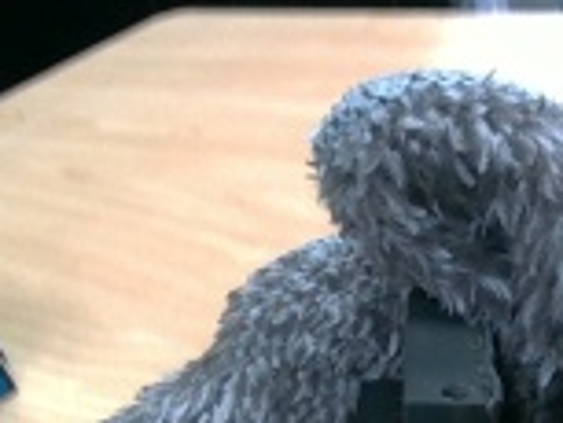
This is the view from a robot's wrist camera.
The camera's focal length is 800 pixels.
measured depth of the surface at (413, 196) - 9.3 cm
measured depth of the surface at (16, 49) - 129.8 cm
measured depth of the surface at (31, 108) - 59.6 cm
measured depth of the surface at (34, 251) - 40.6 cm
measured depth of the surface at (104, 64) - 63.9 cm
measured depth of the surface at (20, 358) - 33.1 cm
